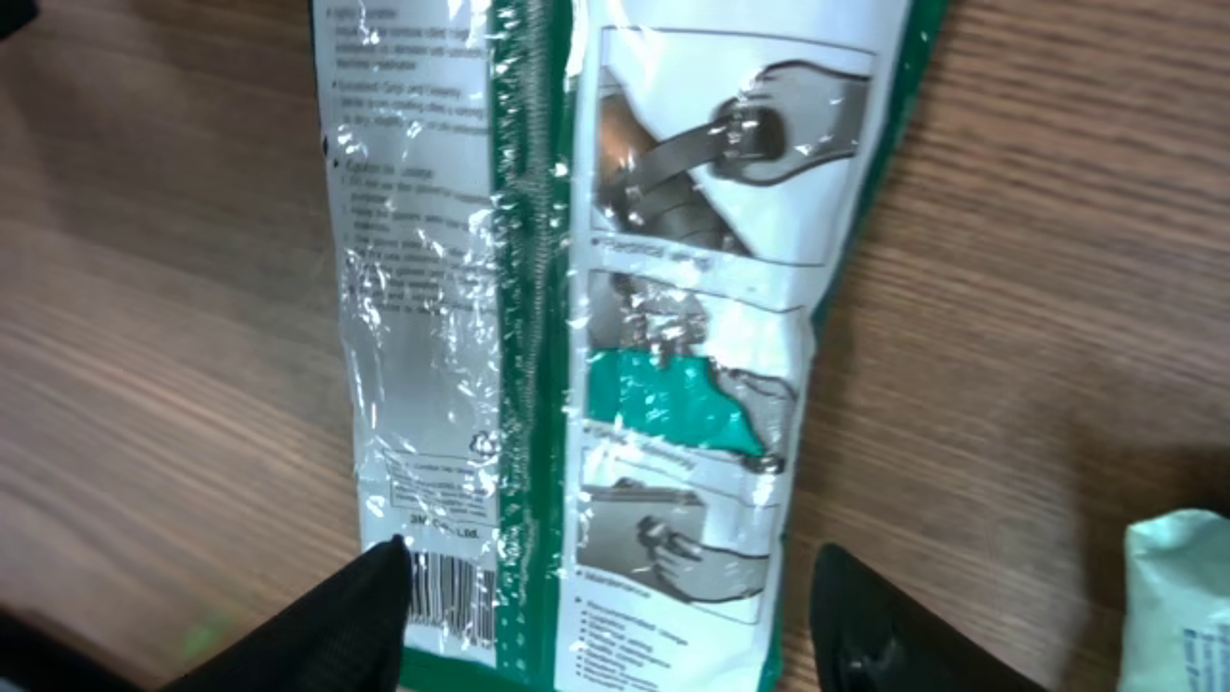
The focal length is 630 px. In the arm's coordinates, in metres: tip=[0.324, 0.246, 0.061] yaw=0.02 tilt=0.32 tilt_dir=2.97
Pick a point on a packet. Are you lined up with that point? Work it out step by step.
Packet: at (608, 160)
Where the gripper would land: (681, 422)
Error right in the picture ≈ -0.018 m
Error up in the picture ≈ 0.056 m
Picture right, in the arm's axes = (cos(yaw), sin(yaw)) = (cos(0.02), sin(0.02)) = (1.000, 0.020)
Picture up, in the arm's axes = (-sin(yaw), cos(yaw)) = (-0.020, 1.000)
Move = error right * picture right + error up * picture up = -0.018 * (1.000, 0.020) + 0.056 * (-0.020, 1.000) = (-0.019, 0.056) m
New position = tip + move = (0.324, 0.246) + (-0.019, 0.056) = (0.305, 0.302) m
Distance to move = sqrt((-0.019)^2 + 0.056^2) = 0.059 m
Lined up (within 0.02 m)? 0.059 >= 0.02, so no
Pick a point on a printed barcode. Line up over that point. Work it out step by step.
Printed barcode: at (450, 585)
Where the gripper would land: (681, 422)
Error right in the picture ≈ -0.073 m
Error up in the picture ≈ -0.076 m
Picture right, in the arm's axes = (cos(yaw), sin(yaw)) = (cos(0.02), sin(0.02)) = (1.000, 0.020)
Picture up, in the arm's axes = (-sin(yaw), cos(yaw)) = (-0.020, 1.000)
Move = error right * picture right + error up * picture up = -0.073 * (1.000, 0.020) + (-0.076) * (-0.020, 1.000) = (-0.071, -0.077) m
New position = tip + move = (0.324, 0.246) + (-0.071, -0.077) = (0.253, 0.169) m
Distance to move = sqrt((-0.071)^2 + (-0.077)^2) = 0.105 m
Lined up already (within 0.02 m)? 0.105 >= 0.02, so no
